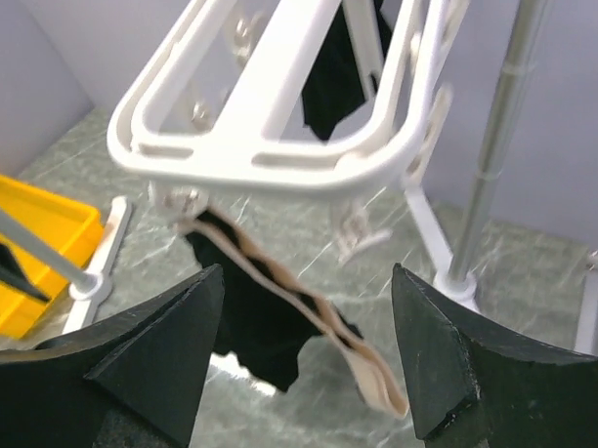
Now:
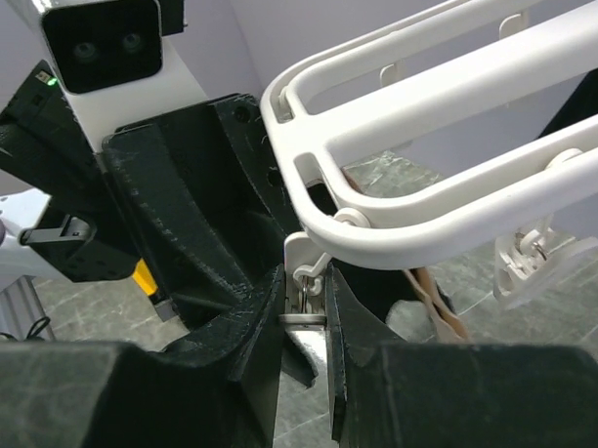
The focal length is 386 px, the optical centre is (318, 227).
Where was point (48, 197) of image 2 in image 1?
out of view
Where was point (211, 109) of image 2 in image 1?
moved
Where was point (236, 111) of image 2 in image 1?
moved
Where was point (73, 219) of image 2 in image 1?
out of view
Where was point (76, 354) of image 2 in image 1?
on the gripper
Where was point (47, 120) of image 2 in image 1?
out of view
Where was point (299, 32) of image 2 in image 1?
[110, 36]
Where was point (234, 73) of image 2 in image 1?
[51, 85]
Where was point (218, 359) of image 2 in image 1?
on the gripper
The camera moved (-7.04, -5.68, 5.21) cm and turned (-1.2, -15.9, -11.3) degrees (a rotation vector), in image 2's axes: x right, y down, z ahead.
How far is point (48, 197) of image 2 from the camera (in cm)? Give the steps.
In image 1: out of view, so can't triangulate
Estimated depth ≈ 28.8 cm
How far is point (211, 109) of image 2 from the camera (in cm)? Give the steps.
In image 1: it moved, so can't triangulate
Estimated depth ≈ 17.3 cm
